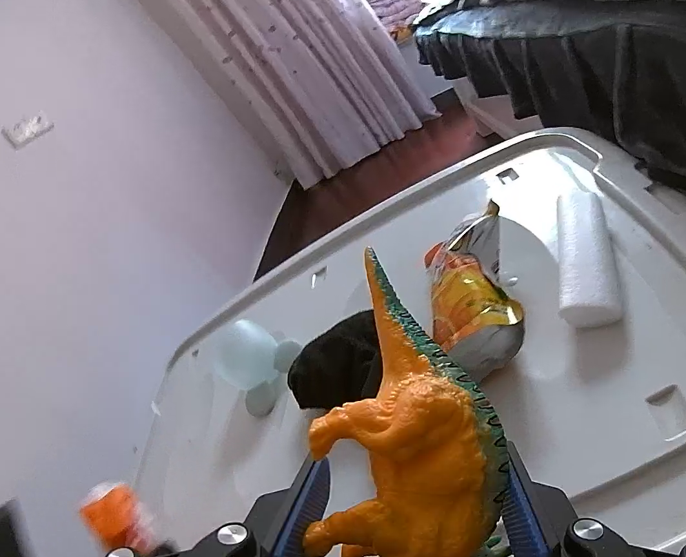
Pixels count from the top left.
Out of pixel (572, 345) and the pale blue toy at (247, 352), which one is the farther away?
the pale blue toy at (247, 352)
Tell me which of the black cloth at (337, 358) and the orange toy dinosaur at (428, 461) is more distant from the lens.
the black cloth
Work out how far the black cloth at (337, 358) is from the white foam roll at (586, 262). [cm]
16.9 cm
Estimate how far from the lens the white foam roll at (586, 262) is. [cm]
20.3 cm
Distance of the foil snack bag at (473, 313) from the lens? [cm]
20.2 cm
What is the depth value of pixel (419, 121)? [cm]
200.4 cm
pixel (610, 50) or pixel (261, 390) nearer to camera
pixel (610, 50)
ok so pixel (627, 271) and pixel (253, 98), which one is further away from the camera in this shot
pixel (253, 98)
